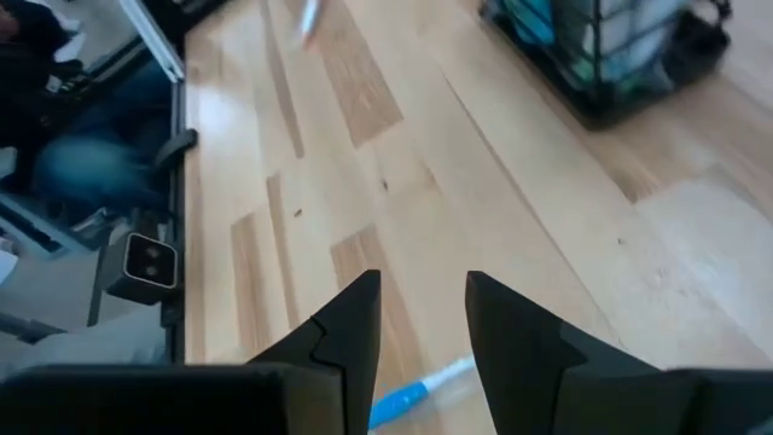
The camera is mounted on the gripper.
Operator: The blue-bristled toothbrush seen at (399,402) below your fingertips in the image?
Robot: Yes.
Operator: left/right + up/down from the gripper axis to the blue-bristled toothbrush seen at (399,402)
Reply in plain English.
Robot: It needs 0.2 inches to the left and 4.2 inches down.
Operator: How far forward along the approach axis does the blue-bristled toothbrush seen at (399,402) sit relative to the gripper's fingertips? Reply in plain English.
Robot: Looks like 2.5 inches.
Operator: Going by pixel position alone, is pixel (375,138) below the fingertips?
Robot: No.
